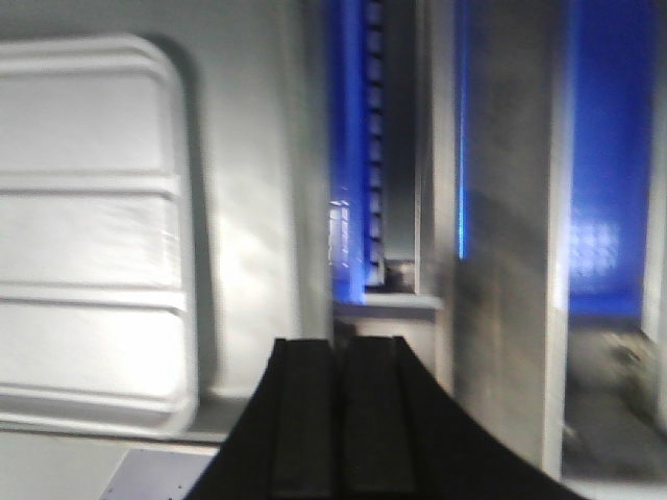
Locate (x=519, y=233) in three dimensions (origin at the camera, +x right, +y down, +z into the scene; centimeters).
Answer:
(7.4, 0.1, 20.7)

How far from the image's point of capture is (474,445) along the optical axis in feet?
0.241

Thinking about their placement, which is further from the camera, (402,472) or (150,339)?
(150,339)

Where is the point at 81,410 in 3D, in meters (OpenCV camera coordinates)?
(-0.108, 0.077, 0.223)

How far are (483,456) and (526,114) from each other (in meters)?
0.159

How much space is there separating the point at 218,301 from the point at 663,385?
18.3cm

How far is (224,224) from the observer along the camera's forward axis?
21.3 centimetres

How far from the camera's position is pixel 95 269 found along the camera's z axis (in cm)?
21.6

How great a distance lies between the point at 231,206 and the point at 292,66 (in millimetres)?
61

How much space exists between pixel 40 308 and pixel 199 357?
7.2cm

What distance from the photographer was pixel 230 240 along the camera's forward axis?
21.4 centimetres

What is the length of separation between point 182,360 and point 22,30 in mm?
148

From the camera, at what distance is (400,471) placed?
0.239 feet

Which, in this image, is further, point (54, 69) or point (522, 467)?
point (54, 69)

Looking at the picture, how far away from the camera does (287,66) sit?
0.199m

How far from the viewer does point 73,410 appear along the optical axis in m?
0.224

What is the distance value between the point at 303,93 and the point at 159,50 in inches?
2.32

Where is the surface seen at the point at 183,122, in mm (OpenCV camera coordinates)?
(-59, -43, 204)

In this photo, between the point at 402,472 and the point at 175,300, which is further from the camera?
the point at 175,300

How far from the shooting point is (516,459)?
0.232 ft

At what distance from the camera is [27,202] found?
218 mm
